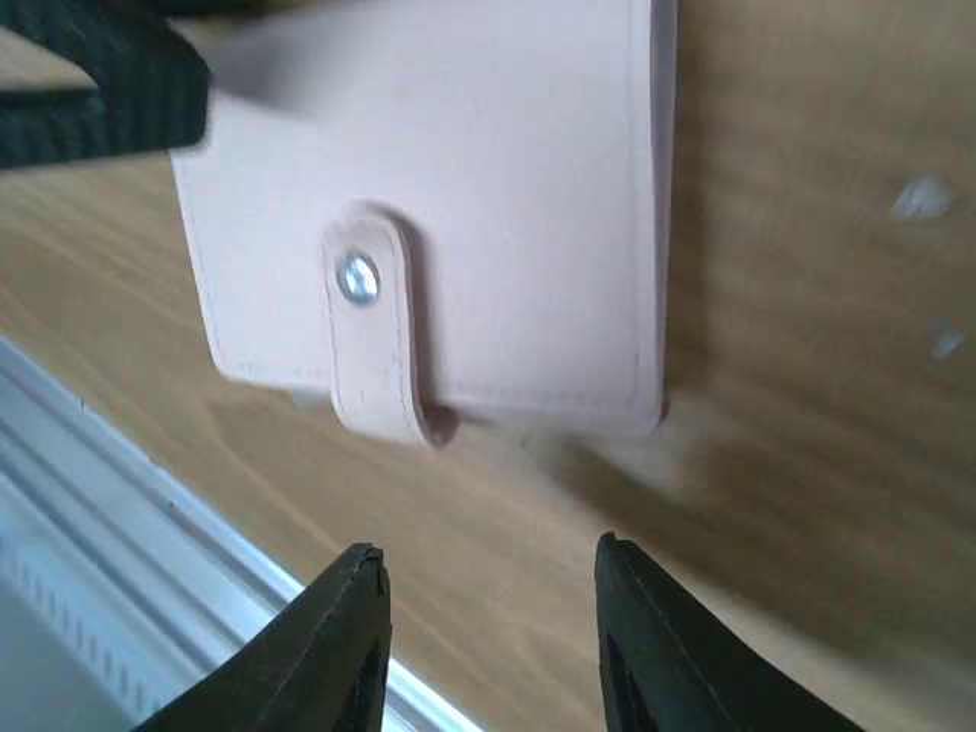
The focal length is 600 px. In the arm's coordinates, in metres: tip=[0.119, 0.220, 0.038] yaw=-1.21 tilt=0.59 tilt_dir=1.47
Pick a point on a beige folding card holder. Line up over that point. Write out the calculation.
Beige folding card holder: at (424, 186)
Where the gripper would land: (564, 507)
Error right in the picture ≈ -0.018 m
Error up in the picture ≈ 0.061 m
Picture right, in the arm's axes = (cos(yaw), sin(yaw)) = (cos(-1.21), sin(-1.21)) = (0.353, -0.936)
Picture up, in the arm's axes = (-sin(yaw), cos(yaw)) = (0.936, 0.353)
Move = error right × picture right + error up × picture up = -0.018 × (0.353, -0.936) + 0.061 × (0.936, 0.353) = (0.051, 0.038) m
Target = tip + move = (0.119, 0.220) + (0.051, 0.038) = (0.170, 0.258) m
Length of the move = √(0.051² + 0.038²) = 0.064 m
Lined up to begin with (within 0.02 m)? 0.064 ≥ 0.02, so no
